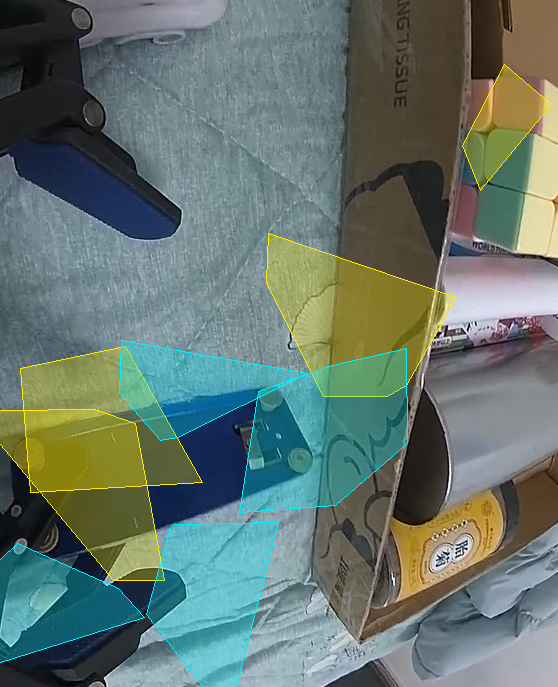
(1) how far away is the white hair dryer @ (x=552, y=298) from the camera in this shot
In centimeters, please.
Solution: 16
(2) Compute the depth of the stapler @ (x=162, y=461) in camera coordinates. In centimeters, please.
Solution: 16
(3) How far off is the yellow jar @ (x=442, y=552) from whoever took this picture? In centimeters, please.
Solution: 20
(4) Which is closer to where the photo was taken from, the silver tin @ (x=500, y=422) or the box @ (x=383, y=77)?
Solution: box
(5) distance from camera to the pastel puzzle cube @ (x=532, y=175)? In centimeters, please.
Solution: 9
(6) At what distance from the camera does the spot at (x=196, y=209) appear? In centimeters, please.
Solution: 15
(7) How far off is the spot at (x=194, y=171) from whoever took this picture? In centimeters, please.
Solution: 15
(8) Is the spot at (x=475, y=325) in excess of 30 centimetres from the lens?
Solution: No
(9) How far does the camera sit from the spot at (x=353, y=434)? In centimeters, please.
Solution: 20
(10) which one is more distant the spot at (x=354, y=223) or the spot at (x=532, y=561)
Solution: spot at (x=532, y=561)
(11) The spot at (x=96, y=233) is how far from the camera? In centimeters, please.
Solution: 14
